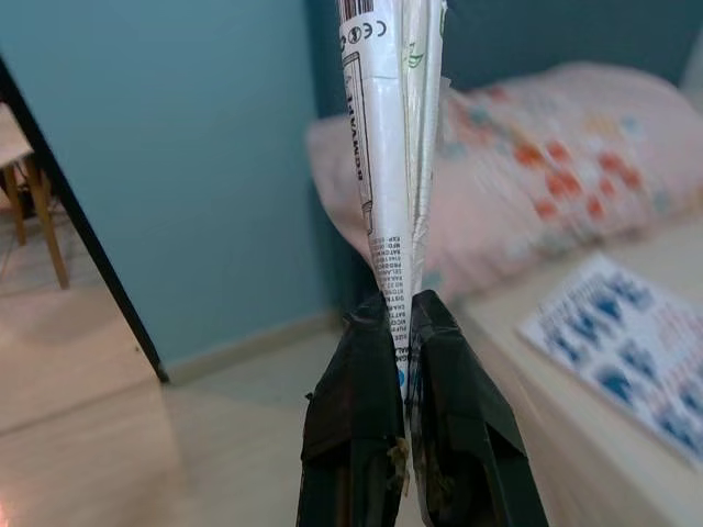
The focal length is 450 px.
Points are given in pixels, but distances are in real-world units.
Could you work out the distance between pixel column 674, row 343 and pixel column 448, row 237?
25.6 cm
What's the depth to pixel column 448, row 237?
53.0 cm
Which object, pixel column 542, row 348 or pixel column 123, row 267, has more distance to the camera?
Pixel column 123, row 267
